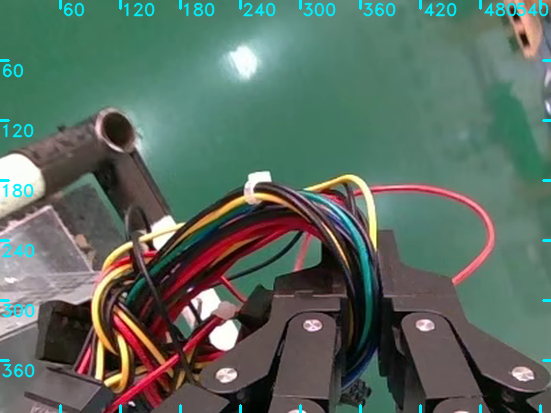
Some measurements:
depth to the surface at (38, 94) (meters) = 1.4
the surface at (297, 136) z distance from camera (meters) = 2.2
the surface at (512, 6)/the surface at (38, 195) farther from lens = surface at (512, 6)
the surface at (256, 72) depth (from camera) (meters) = 2.1
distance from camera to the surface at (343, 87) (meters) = 2.5
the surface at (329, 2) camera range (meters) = 2.6
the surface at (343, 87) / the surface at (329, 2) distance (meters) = 0.4
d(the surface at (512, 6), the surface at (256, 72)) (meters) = 3.7
